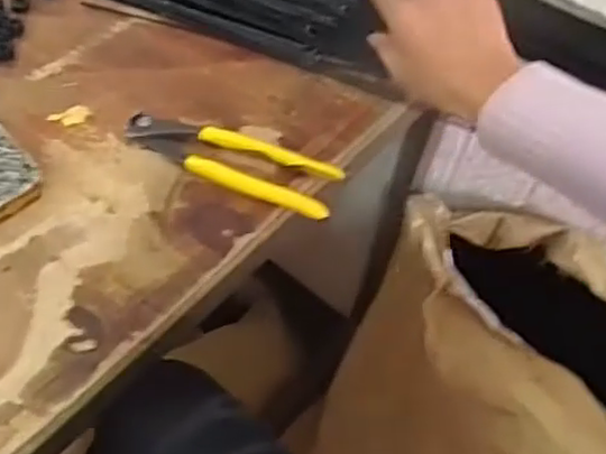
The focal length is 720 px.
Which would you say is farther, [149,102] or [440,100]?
[149,102]

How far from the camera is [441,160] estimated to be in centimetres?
82.9

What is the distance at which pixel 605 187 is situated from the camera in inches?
17.17

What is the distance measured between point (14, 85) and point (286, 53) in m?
0.231

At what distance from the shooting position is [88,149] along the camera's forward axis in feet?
1.753

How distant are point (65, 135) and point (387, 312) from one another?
1.370 feet

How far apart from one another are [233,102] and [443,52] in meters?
0.169

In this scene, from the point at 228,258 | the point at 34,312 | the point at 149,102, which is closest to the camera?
the point at 34,312

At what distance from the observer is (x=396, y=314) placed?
79.9 cm

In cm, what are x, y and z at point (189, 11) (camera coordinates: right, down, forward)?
(-10.3, -19.4, 62.6)

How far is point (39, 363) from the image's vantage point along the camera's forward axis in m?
0.430

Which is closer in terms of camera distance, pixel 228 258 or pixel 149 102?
pixel 228 258

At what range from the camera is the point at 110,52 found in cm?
59.8

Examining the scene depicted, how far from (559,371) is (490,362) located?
0.179 ft

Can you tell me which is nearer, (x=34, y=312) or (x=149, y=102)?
(x=34, y=312)

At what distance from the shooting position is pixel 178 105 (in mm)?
573

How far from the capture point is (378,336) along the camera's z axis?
827mm

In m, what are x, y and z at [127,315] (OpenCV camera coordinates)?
(-0.113, 0.056, 0.454)

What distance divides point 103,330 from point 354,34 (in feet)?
1.088

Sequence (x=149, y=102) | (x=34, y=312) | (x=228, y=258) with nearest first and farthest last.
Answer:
(x=34, y=312), (x=228, y=258), (x=149, y=102)

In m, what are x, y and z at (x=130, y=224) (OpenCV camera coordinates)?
(-0.122, -0.002, 0.497)

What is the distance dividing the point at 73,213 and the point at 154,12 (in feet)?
0.755

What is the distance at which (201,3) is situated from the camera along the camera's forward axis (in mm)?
629
